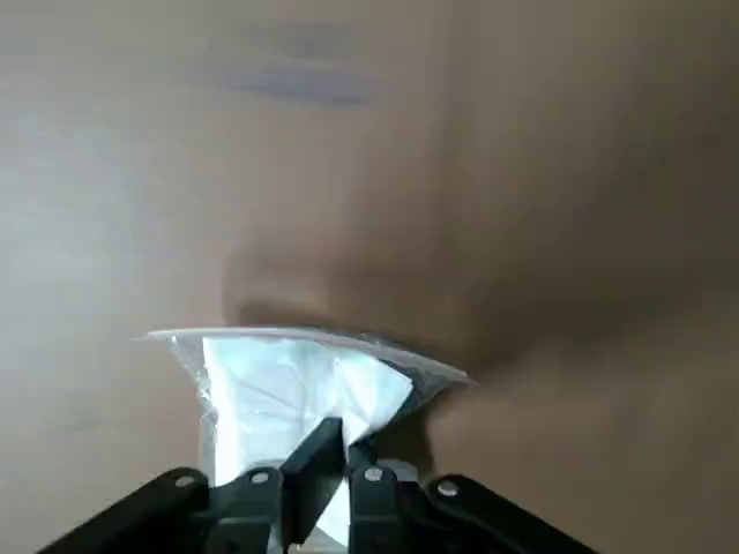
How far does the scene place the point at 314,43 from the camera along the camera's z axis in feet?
0.35

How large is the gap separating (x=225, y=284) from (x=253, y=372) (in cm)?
3.0

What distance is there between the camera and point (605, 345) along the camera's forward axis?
148mm

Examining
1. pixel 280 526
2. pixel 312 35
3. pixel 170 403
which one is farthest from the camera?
pixel 170 403

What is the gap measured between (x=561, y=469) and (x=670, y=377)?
55 mm

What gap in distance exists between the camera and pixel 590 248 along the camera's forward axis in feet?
0.43

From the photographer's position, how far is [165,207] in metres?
0.13

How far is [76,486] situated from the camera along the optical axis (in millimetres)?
191

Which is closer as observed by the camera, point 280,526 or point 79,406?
point 280,526

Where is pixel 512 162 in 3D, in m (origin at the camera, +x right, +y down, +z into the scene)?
(0.038, -0.031, 0.119)

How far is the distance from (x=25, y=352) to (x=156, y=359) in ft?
0.15

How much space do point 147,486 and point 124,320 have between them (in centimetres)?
6.4

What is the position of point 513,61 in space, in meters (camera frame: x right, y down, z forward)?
(0.034, -0.053, 0.108)

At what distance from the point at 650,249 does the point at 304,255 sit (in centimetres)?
10.2

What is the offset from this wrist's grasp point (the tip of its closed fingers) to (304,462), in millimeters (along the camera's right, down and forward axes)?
(-9, -7, -41)

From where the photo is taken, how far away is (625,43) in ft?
0.34

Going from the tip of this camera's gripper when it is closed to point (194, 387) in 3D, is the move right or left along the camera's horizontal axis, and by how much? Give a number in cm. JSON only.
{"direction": "left", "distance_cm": 5.5}

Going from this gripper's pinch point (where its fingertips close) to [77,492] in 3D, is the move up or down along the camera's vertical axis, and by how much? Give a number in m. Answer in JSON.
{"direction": "down", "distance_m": 0.038}

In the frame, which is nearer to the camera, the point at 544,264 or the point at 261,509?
the point at 261,509

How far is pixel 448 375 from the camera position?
151 mm

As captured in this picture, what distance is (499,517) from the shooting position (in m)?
0.09

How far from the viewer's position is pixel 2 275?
0.14 metres

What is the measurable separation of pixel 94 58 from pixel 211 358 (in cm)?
8.9

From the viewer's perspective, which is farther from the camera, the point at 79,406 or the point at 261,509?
the point at 79,406

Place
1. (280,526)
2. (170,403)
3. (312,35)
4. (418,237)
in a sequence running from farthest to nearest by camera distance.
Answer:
1. (170,403)
2. (418,237)
3. (312,35)
4. (280,526)

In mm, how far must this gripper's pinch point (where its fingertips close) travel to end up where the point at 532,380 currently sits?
68

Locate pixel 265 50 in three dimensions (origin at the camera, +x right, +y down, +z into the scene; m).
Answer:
(-0.026, -0.055, 0.108)
